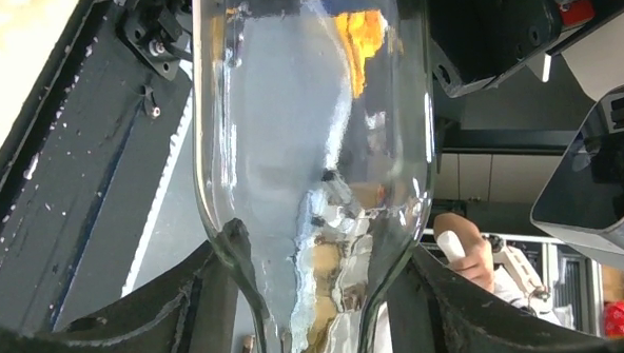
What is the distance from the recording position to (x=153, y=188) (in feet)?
1.30

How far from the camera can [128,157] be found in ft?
1.20

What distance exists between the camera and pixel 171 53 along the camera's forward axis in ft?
1.31

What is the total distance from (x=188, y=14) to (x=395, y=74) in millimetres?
366

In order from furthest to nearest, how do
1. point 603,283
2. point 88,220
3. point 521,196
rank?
point 521,196 → point 603,283 → point 88,220

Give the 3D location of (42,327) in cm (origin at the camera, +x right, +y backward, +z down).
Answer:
(-17.9, -30.0, 10.0)

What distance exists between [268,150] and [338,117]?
0.65 inches

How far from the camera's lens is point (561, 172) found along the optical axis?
0.13 m

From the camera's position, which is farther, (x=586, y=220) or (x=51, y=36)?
(x=51, y=36)

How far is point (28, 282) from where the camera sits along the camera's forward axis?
0.29 meters

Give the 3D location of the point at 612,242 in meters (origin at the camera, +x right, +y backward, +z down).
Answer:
(0.064, -0.096, 0.014)

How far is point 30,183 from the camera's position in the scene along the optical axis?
0.29m

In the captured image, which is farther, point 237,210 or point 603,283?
point 603,283

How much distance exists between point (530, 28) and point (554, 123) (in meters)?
4.60

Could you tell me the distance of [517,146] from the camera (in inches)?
156.77

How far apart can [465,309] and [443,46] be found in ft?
0.30

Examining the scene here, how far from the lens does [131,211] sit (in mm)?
371

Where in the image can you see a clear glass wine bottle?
(312,114)
